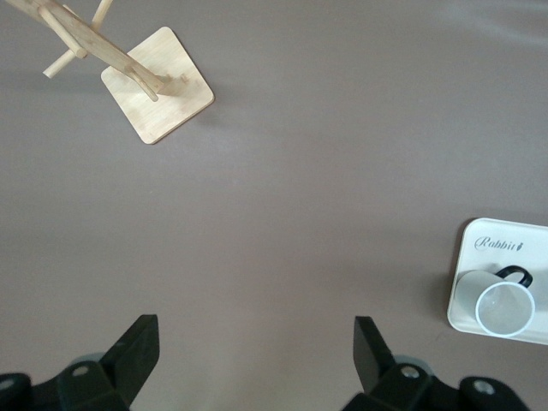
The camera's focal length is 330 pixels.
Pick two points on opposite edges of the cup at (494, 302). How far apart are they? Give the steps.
Real size ≈ 10.3 cm
Edges: (492, 273), (498, 335)
Apparent size = √((498 − 492)² + (335 − 273)²) = 62 px
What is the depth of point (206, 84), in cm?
60.9
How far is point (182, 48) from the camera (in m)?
0.605
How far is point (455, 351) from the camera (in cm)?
64.2
